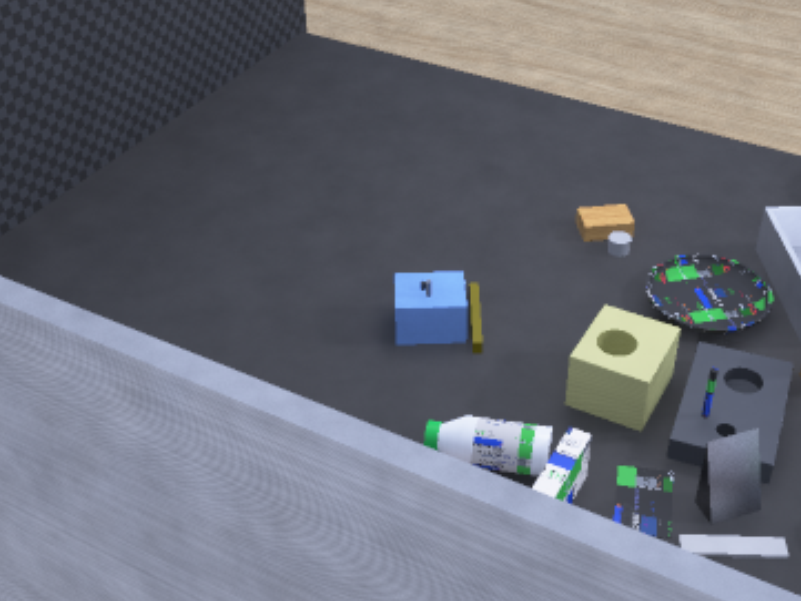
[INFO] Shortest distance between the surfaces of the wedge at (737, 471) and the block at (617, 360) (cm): 10 cm
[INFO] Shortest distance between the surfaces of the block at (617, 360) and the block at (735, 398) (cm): 2 cm
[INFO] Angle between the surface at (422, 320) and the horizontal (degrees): 89°
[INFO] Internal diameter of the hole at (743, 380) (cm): 4 cm
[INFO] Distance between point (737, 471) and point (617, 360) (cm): 17 cm
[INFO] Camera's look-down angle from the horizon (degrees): 38°
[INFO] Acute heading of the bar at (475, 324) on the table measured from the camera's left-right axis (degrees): 89°
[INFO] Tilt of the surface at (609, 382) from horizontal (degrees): 89°
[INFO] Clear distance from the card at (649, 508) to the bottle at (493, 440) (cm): 7 cm
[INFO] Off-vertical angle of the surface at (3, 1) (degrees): 0°
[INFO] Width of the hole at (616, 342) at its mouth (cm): 4 cm
